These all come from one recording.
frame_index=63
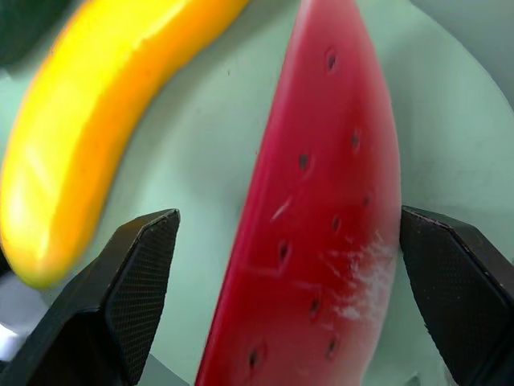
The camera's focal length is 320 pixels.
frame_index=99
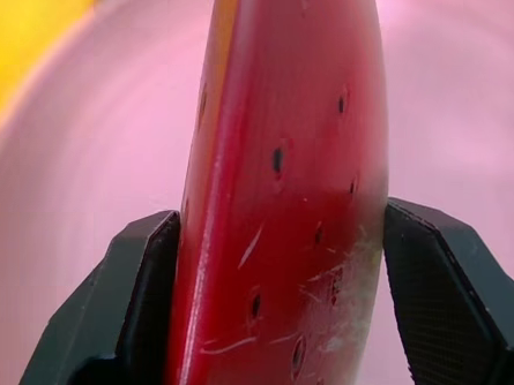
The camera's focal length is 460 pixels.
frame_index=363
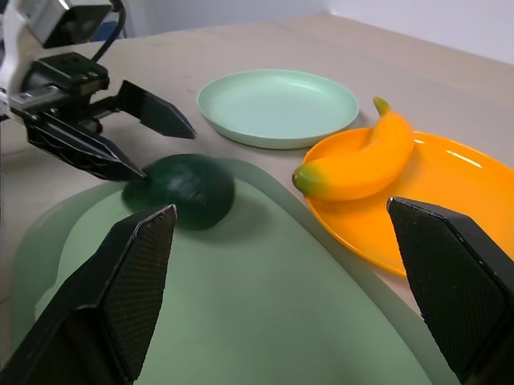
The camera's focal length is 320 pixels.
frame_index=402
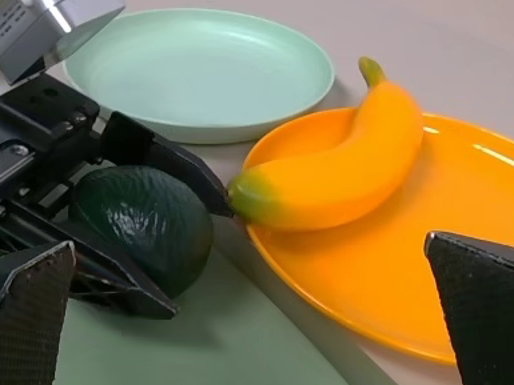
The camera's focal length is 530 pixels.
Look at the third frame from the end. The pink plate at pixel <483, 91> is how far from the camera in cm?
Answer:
It's 15.9 cm away.
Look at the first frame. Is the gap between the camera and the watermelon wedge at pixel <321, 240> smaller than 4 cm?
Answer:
Nope.
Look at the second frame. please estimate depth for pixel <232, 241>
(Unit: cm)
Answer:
Close to 6.3 cm.
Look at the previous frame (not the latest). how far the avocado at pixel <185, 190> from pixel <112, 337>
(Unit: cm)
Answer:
Somewhere around 15.2 cm.
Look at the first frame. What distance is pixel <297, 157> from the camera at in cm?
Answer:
6.6 cm from the camera.
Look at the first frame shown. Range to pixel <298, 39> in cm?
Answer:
6.5 cm, roughly.
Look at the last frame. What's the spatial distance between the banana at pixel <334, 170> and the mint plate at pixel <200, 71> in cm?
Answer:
Around 18.7 cm.
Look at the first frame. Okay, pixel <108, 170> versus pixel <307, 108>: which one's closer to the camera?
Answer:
That would be pixel <307, 108>.
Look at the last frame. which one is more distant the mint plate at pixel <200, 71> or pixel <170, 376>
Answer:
Probably the mint plate at pixel <200, 71>.
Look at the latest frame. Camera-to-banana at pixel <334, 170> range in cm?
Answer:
25.5 cm, roughly.
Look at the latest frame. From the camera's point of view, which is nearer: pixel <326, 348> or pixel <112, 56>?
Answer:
It looks like pixel <326, 348> is nearer.
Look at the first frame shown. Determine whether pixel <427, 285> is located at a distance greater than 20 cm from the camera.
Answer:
Nope.
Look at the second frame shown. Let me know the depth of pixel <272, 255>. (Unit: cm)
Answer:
7.0 cm.
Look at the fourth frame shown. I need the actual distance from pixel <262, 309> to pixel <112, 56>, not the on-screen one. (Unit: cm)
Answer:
It's about 26.2 cm.
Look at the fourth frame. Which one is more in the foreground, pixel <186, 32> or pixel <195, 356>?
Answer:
Pixel <195, 356>, I think.
